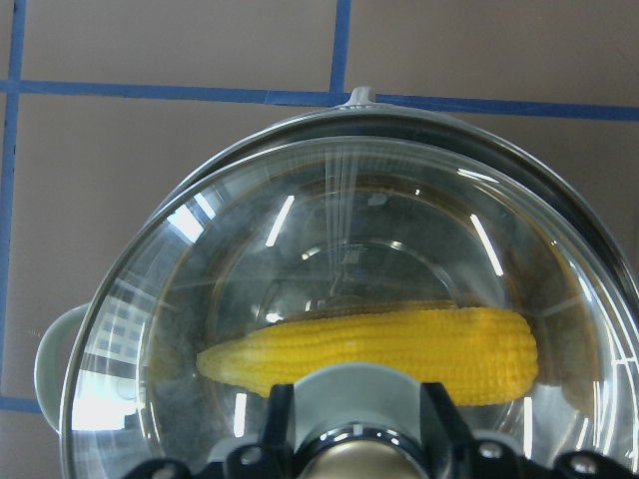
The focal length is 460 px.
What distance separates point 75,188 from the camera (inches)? 13.4
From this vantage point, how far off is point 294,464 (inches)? 5.1
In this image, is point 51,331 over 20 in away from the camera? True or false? false
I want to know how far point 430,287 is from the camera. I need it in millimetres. 278
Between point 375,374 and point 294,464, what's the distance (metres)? 0.041
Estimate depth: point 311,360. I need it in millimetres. 235
